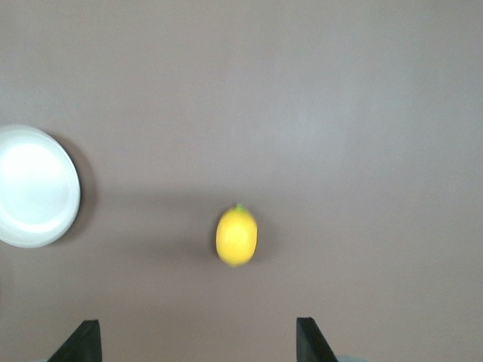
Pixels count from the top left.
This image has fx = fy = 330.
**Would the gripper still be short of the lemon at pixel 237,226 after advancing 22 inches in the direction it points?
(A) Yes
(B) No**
(B)

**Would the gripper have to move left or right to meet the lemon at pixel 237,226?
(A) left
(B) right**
(B)

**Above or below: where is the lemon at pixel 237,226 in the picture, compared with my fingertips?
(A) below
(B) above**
(B)

